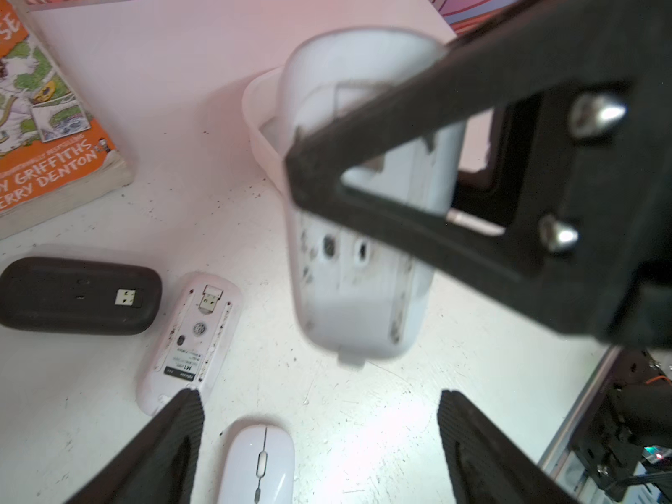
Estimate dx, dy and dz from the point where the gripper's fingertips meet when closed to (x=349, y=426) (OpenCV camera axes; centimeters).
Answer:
(1.5, 10.7, 17.7)

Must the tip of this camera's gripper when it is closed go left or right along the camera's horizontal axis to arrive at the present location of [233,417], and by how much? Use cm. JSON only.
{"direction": "left", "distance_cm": 8.8}

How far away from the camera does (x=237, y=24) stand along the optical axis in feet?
1.290

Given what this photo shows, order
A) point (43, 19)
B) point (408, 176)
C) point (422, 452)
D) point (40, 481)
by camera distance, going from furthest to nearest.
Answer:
point (43, 19), point (422, 452), point (40, 481), point (408, 176)

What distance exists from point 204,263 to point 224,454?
15.9 centimetres

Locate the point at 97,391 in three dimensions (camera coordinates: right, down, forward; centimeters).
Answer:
(-19.4, 10.6, 22.5)

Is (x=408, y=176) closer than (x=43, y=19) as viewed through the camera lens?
Yes

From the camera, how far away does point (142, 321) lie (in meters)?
0.232

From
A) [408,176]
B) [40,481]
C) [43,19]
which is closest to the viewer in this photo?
[408,176]

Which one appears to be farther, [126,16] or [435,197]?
[126,16]

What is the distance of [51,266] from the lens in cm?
22.0

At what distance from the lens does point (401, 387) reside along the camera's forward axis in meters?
0.300

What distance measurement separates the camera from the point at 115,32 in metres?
0.331

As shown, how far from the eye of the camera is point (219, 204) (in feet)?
0.993

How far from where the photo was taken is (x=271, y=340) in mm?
277

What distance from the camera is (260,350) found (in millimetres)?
271

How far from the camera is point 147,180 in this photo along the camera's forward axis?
0.287 meters

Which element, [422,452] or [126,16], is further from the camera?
[126,16]

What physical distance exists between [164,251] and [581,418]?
51.3 centimetres

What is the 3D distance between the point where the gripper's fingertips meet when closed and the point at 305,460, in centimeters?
20.3

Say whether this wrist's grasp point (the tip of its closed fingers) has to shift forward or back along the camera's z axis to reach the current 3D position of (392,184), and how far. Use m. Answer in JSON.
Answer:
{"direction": "back", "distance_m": 0.018}

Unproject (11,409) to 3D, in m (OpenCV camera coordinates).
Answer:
(-0.243, 0.110, 0.207)

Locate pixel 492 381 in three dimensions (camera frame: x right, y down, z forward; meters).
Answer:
(0.182, 0.141, 0.334)

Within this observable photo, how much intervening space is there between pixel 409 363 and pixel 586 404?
0.249m

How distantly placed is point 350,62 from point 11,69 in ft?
1.220

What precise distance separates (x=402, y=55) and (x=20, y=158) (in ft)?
1.095

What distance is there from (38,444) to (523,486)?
31.0 cm
